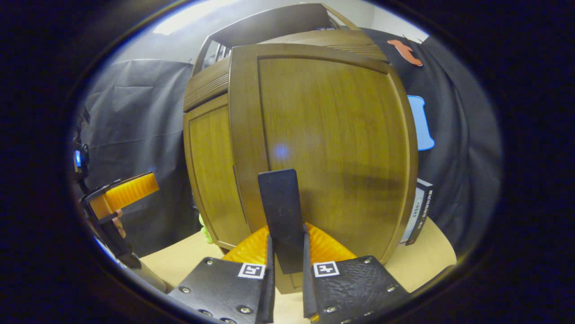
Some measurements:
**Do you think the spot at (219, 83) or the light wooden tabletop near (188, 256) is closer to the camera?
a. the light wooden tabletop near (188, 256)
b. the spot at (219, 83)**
b

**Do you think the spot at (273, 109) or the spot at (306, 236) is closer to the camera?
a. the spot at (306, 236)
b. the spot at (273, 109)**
a

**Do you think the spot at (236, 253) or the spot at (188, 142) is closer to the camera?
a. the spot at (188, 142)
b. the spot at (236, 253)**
b

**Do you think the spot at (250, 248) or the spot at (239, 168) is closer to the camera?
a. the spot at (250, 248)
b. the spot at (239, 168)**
a

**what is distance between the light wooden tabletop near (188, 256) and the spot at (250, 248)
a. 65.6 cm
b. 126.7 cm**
a

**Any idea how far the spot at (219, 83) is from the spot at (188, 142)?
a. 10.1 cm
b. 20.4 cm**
b

